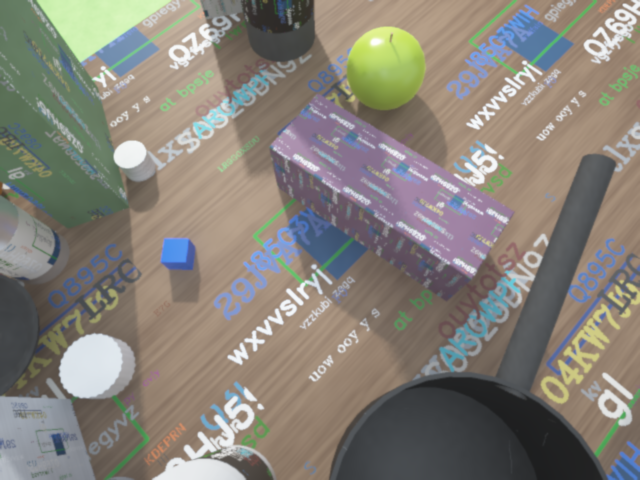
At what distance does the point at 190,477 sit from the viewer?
23.1 cm

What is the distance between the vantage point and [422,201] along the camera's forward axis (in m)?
0.35

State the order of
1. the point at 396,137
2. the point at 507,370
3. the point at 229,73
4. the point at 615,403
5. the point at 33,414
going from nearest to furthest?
1. the point at 507,370
2. the point at 33,414
3. the point at 615,403
4. the point at 396,137
5. the point at 229,73

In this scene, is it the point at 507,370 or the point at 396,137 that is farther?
the point at 396,137

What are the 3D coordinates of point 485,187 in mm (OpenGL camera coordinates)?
(162, 51, -433)

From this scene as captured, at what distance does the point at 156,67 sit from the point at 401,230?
0.34 m

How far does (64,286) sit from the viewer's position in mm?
401

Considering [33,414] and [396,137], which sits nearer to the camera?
[33,414]

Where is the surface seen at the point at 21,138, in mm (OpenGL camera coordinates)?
(-206, 70, -304)

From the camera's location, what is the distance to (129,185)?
1.434 ft

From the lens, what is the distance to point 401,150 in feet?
1.20

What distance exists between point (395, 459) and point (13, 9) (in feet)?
1.43

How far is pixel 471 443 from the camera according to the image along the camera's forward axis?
34.8cm

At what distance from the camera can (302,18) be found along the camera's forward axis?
0.45 metres

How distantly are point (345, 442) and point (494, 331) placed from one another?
0.18 metres

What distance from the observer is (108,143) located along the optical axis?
1.437ft

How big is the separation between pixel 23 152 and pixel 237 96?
0.725 feet
